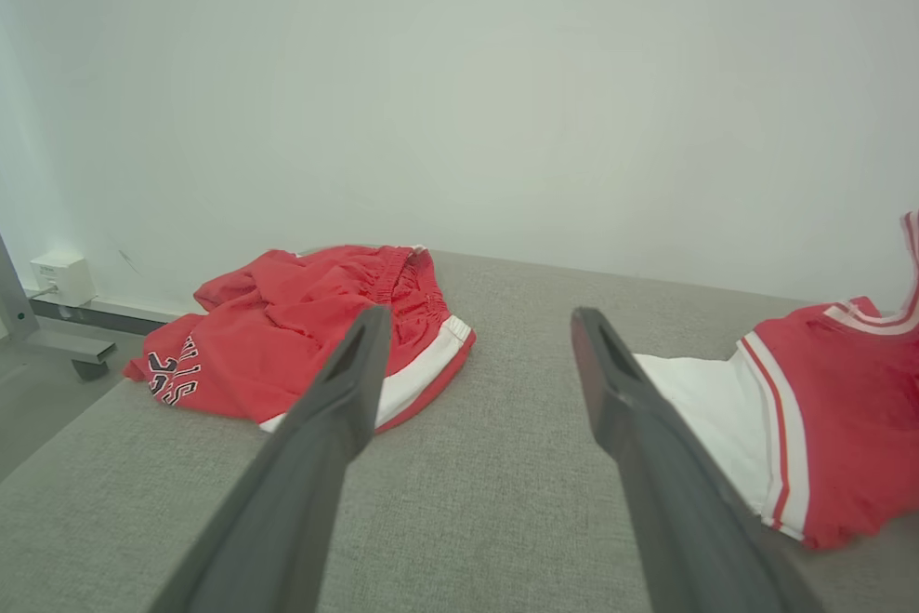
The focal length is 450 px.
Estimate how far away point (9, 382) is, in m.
0.757
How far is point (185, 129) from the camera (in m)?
0.698
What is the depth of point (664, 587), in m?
0.061
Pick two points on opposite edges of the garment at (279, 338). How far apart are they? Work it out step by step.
Actual size: about 24.9 cm
Opposite edges: (146, 339), (475, 337)
Apparent size = sqrt((475 - 146)^2 + (339 - 337)^2) = 329 px
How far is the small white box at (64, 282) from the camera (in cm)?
83.5
